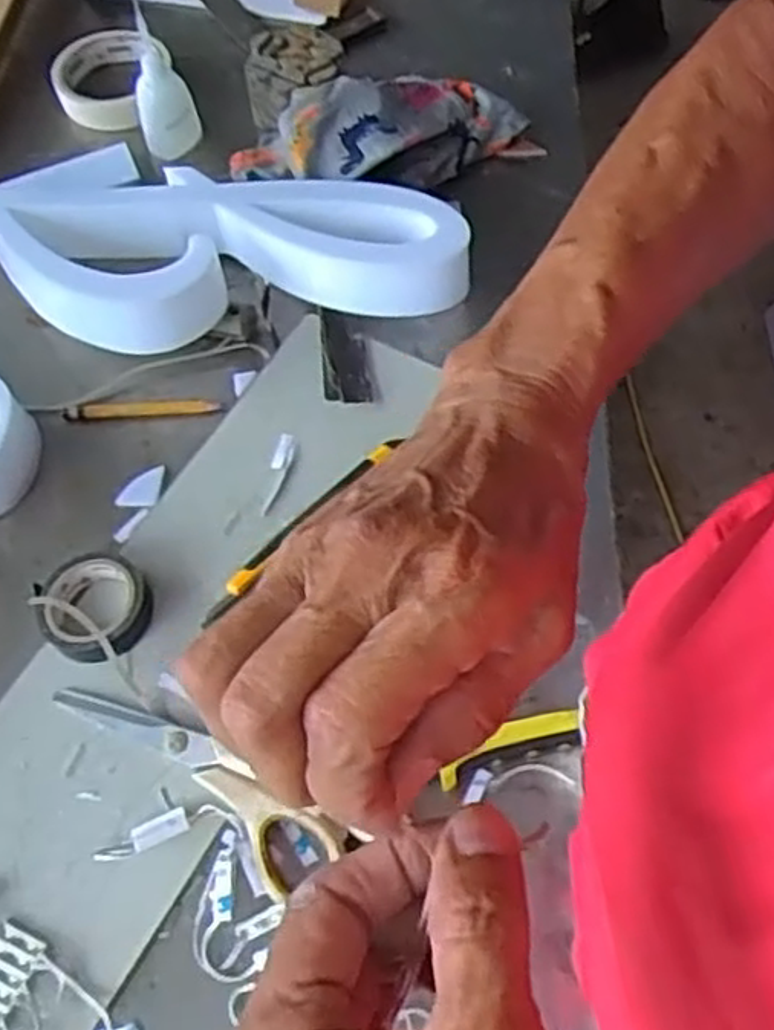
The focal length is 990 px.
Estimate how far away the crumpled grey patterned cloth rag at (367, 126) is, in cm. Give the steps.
Edges: (267, 137), (544, 154)
Actual span across the line of sight: about 19.9 cm
Span in the image = sqrt((544 - 267)^2 + (154 - 137)^2) = 278 px
Depth = focal length * actual span / span in the image = 990 * 19.9 / 278 = 70.9 cm
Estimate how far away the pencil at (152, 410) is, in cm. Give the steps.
Edges: (63, 413), (221, 405)
Actual span across the line of sight: about 9.9 cm
Span in the image = sqrt((221 - 63)^2 + (413 - 405)^2) = 158 px
Depth = focal length * actual span / span in the image = 990 * 9.9 / 158 = 62.0 cm
